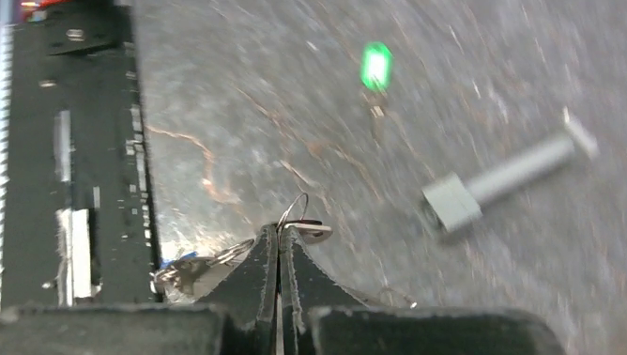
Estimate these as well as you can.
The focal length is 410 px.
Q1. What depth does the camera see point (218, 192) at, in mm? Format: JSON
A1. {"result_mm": 319}

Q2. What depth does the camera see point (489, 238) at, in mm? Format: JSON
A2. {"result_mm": 311}

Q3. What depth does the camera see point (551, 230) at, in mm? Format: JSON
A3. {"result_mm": 315}

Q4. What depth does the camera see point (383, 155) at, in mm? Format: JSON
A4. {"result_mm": 336}

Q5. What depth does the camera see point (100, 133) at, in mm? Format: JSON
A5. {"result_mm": 335}

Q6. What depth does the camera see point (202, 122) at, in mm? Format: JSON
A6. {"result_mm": 344}

